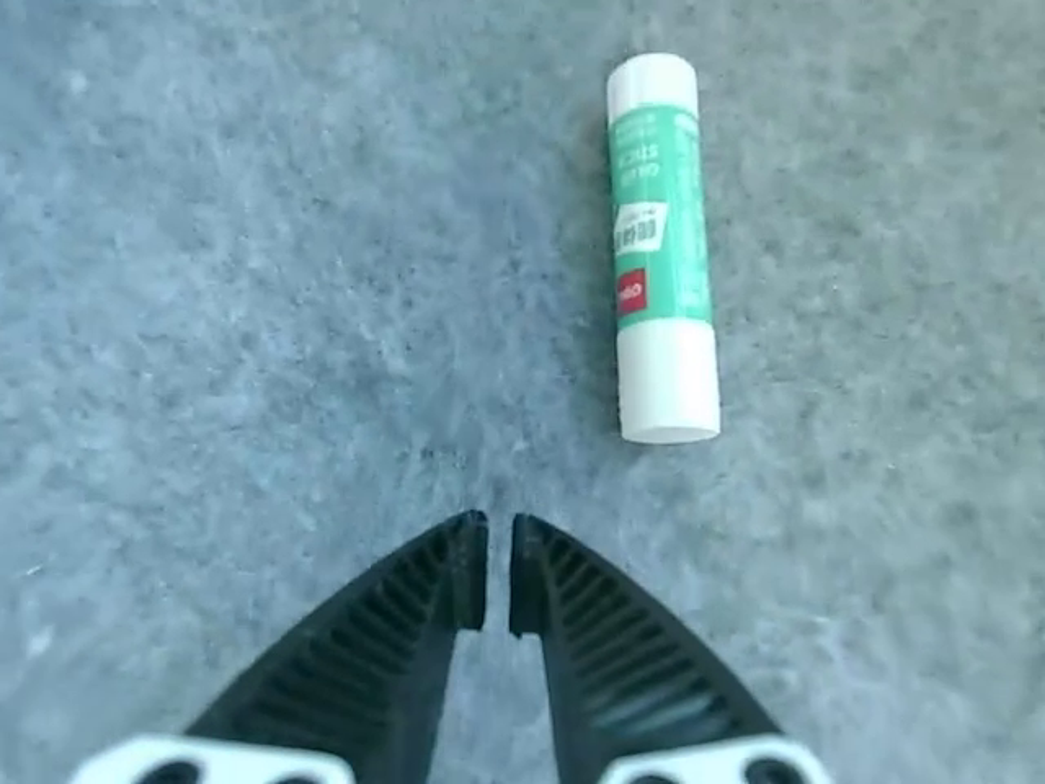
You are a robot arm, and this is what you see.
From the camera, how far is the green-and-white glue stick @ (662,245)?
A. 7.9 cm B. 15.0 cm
B. 15.0 cm
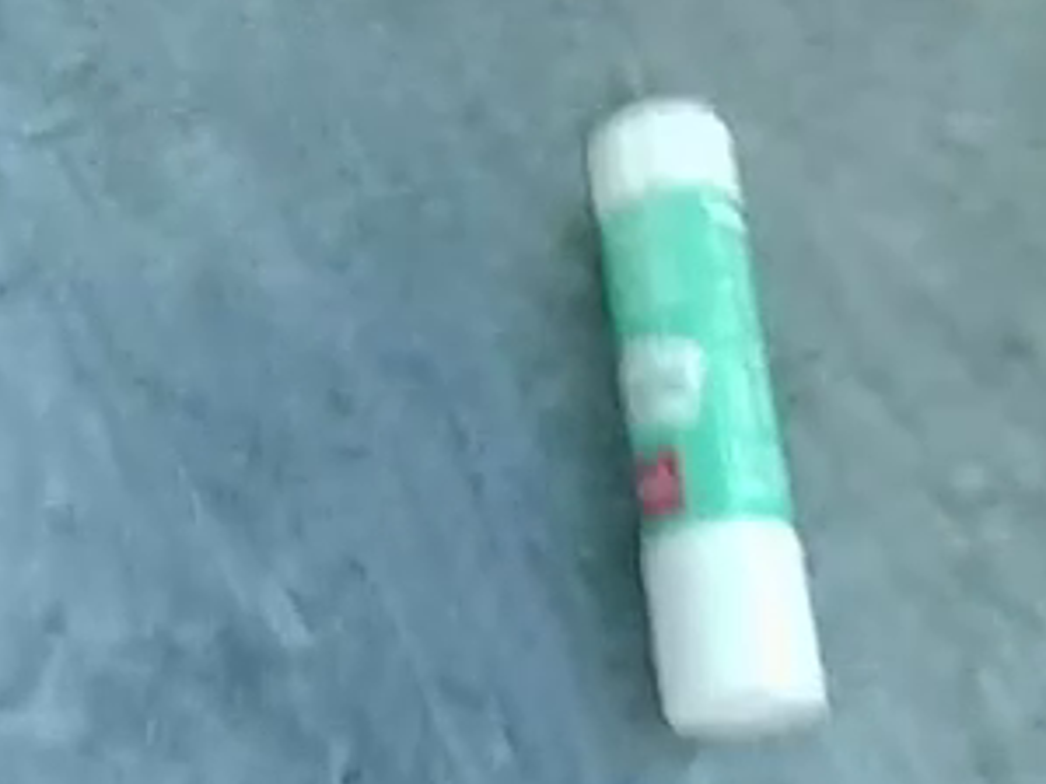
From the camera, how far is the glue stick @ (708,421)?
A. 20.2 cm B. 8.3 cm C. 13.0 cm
A. 20.2 cm
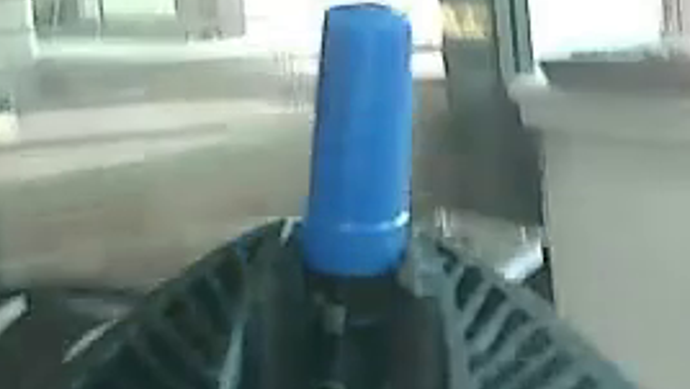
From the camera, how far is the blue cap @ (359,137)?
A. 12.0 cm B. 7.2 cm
A. 12.0 cm
